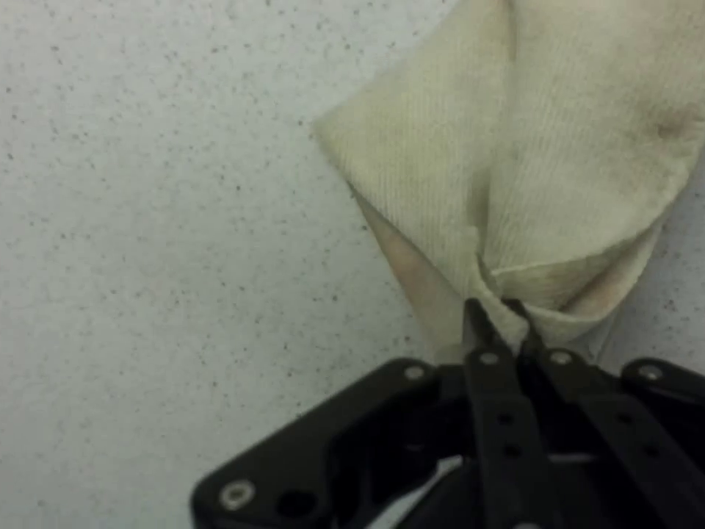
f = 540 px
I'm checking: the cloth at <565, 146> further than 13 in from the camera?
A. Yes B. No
B
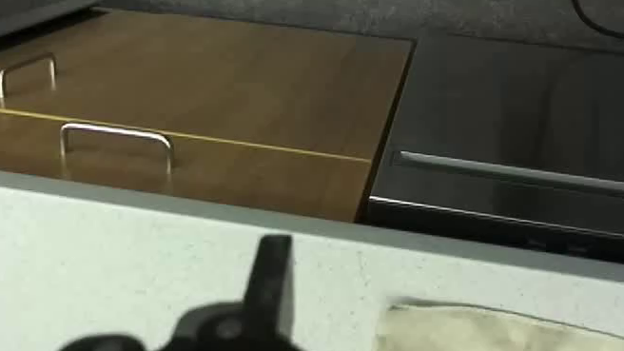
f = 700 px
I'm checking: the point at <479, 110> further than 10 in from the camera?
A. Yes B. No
A
